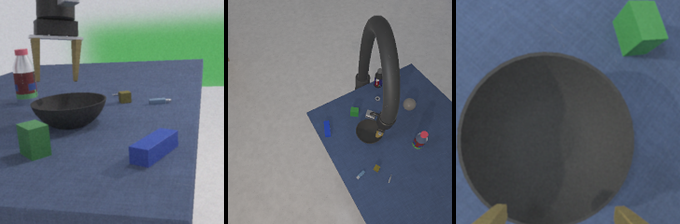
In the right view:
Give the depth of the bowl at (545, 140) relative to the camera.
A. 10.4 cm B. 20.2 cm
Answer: B
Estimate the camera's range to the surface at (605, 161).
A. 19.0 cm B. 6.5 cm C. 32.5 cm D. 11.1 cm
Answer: A
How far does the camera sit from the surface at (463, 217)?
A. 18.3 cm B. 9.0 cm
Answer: A
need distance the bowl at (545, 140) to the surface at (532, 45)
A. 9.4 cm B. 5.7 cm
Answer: A
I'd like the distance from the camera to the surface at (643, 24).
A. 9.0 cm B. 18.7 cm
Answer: B
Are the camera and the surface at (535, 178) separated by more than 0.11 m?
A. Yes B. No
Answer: A
